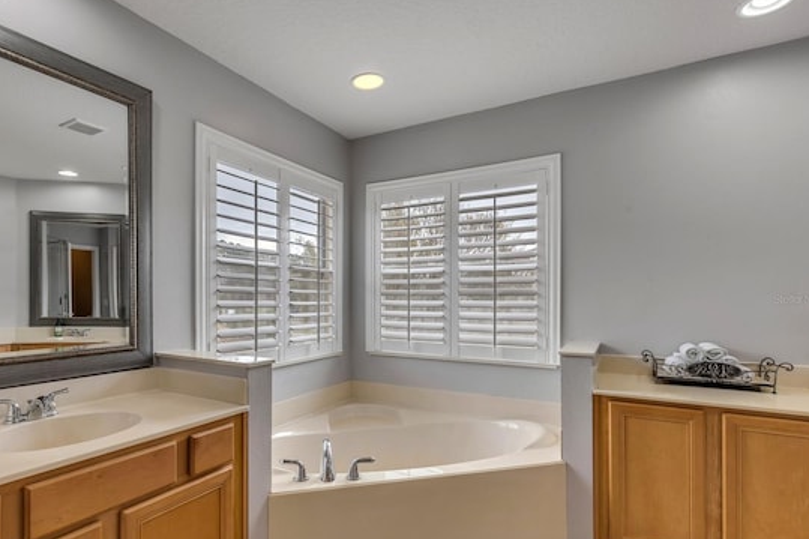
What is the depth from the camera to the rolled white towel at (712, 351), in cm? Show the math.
Edges: (700, 350), (727, 350)
Actual size across the line of sight ≈ 13.4 cm
Apparent size = 727 - 700 = 27 px
Focal length ≈ 450 px
Depth = focal length * actual size / apparent size = 450 * 13.4 / 27 = 223.3 cm
